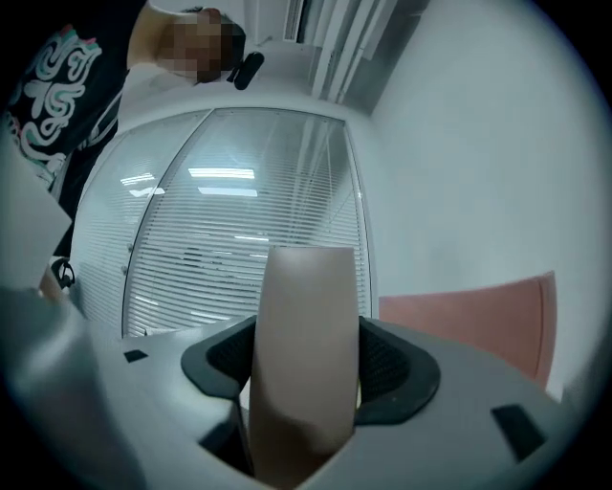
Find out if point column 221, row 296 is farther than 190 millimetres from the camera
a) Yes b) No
a
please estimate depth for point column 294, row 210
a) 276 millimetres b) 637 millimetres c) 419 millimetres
b
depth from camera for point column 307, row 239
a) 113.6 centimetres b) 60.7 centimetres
b
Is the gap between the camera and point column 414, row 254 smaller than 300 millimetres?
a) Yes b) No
b
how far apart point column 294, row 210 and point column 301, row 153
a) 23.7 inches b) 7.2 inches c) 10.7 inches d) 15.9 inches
d
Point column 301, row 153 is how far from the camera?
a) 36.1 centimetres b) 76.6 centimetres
b
